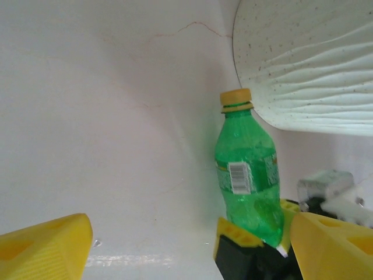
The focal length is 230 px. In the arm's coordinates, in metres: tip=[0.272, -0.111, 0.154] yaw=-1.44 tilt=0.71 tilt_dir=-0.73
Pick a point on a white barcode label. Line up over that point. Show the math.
White barcode label: at (247, 175)
Going straight down, the gripper lands at: (108, 177)
Gap right in the image ≈ 0.110 m
Gap up in the image ≈ 0.000 m
Image right, in the arm's axes = (cos(yaw), sin(yaw)) = (cos(-1.44), sin(-1.44)) = (0.130, -0.991)
Image up, in the arm's axes = (-sin(yaw), cos(yaw)) = (0.991, 0.130)
Move = gap right · image right + gap up · image up = 0.110 · (0.130, -0.991) + 0.000 · (0.991, 0.130) = (0.014, -0.109) m
Target = tip + move = (0.272, -0.111) + (0.014, -0.109) = (0.286, -0.220) m
Length of the move = √(0.014² + (-0.109)²) = 0.110 m
Already lined up (within 0.02 m)? 0.110 ≥ 0.02, so no
